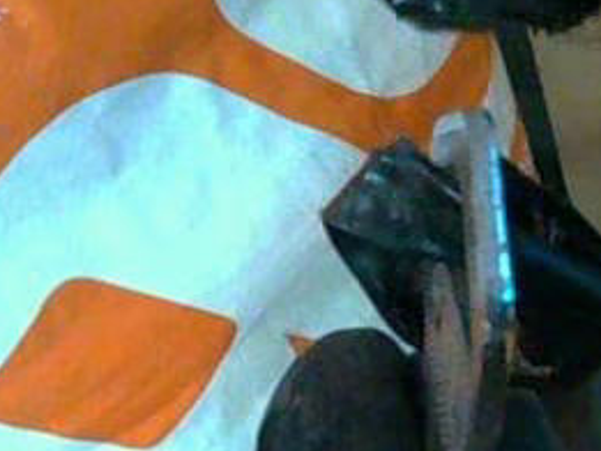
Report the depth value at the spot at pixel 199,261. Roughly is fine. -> 30 centimetres
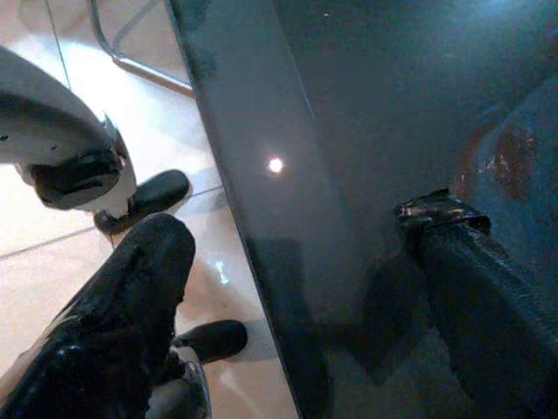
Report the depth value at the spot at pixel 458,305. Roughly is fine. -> 8 centimetres
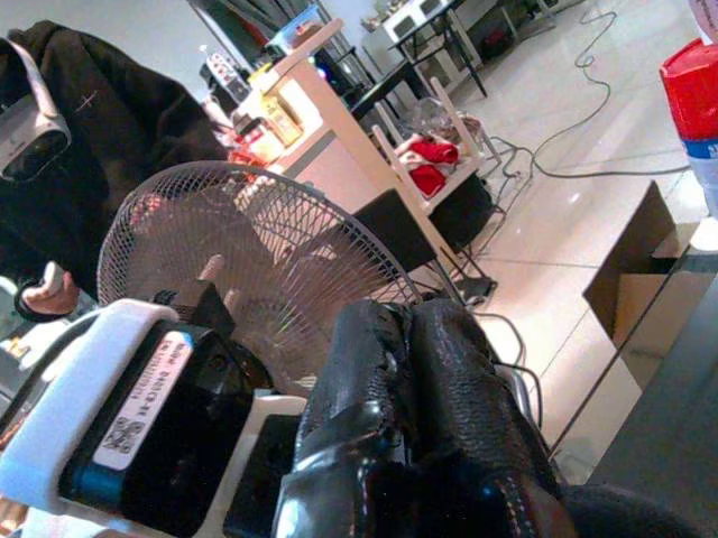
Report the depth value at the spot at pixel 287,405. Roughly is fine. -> 14 centimetres
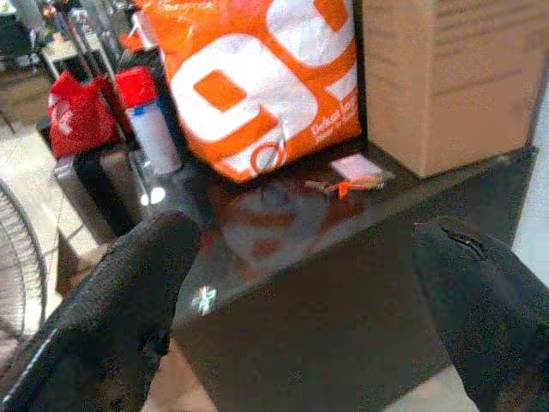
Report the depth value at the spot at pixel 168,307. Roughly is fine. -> 8 centimetres
